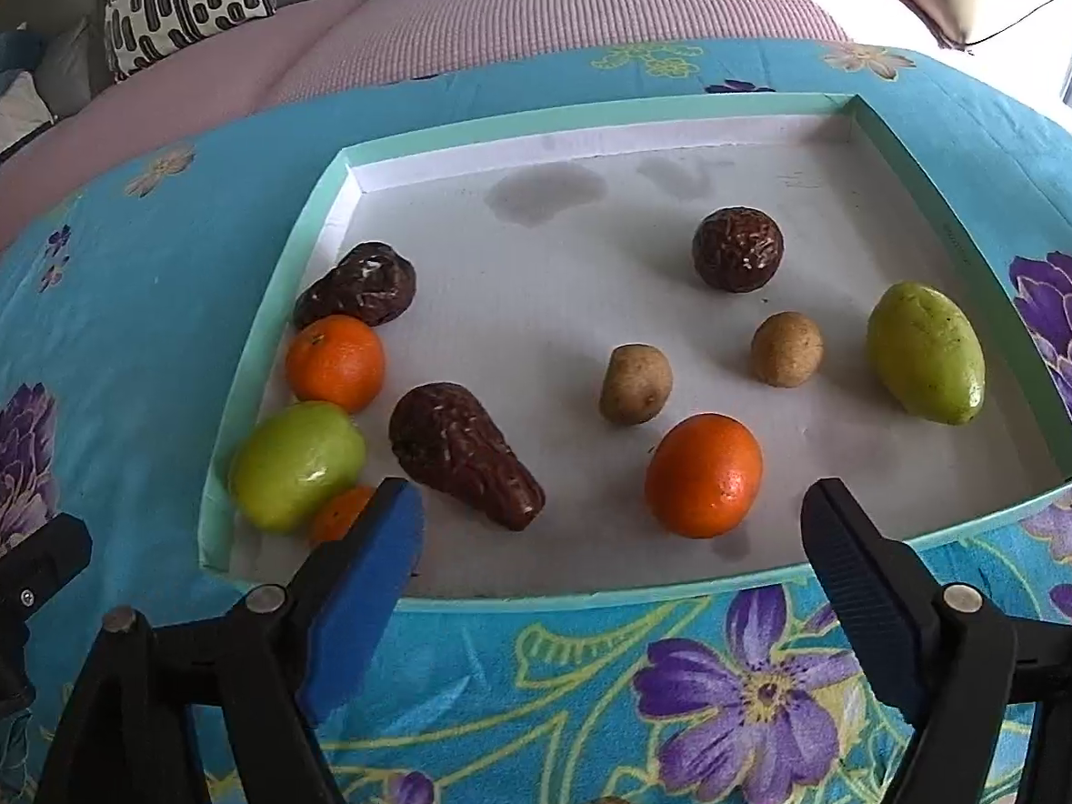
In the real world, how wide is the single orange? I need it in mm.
About 32mm.
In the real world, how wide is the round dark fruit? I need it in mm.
About 36mm.
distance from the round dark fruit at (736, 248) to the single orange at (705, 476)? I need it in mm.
About 92mm.
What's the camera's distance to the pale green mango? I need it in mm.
About 159mm.
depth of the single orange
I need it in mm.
About 144mm.
